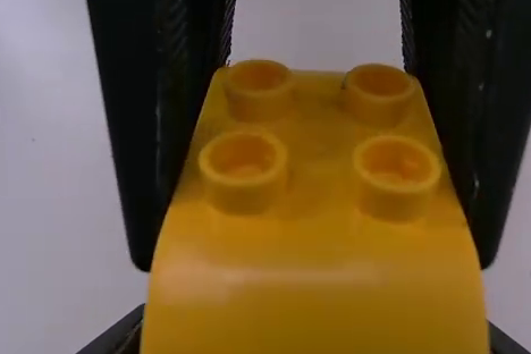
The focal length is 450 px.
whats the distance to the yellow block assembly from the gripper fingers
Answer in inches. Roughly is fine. Distance is 2in.
